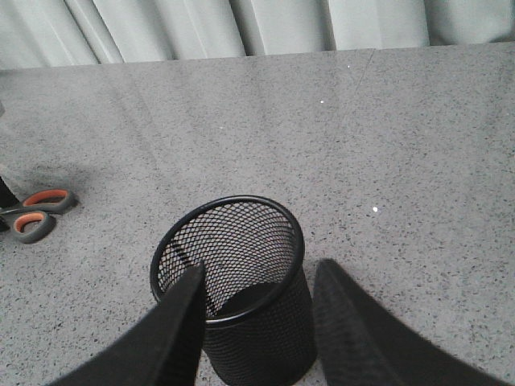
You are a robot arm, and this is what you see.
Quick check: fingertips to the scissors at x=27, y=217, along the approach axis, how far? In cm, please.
31.0 centimetres
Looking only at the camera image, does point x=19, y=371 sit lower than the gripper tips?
yes
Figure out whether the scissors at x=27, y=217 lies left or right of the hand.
left
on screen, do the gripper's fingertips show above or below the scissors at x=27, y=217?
below
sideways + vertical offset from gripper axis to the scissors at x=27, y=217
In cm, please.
left 25.7 centimetres / down 12.0 centimetres
